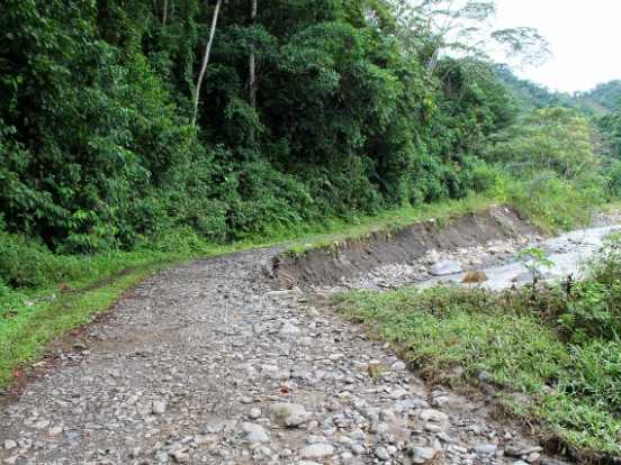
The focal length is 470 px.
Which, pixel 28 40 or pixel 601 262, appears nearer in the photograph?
pixel 601 262

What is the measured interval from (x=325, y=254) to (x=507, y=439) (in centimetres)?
901

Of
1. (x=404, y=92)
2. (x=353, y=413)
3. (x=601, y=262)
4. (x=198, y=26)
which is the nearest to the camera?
(x=353, y=413)

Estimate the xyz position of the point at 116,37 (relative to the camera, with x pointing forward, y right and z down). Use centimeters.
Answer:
(1253, -524, -527)

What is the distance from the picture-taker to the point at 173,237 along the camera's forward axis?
12090mm

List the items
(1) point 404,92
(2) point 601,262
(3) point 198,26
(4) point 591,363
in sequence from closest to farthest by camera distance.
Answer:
1. (4) point 591,363
2. (2) point 601,262
3. (3) point 198,26
4. (1) point 404,92

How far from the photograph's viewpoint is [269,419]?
383 cm

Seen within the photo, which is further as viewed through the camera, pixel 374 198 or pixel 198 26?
pixel 374 198

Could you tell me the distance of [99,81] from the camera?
9.82 m

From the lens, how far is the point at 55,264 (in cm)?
796

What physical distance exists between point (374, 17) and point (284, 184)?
12.0 meters

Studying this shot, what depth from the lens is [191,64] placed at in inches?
618

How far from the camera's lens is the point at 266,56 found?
16.6 m

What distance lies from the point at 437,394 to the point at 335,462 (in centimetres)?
145

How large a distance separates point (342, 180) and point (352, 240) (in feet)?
19.5

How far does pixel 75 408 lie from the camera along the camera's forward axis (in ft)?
12.9

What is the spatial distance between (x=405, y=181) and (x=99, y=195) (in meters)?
16.3

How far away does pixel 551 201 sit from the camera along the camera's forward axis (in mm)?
28772

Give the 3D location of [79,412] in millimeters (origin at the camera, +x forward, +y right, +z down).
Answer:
(3855, -1927, 1505)

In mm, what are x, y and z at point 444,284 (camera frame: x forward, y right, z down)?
(7956, 2247, 876)

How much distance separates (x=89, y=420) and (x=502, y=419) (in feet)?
11.0

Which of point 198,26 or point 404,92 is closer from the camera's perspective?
point 198,26

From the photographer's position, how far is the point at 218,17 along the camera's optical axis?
1812 cm
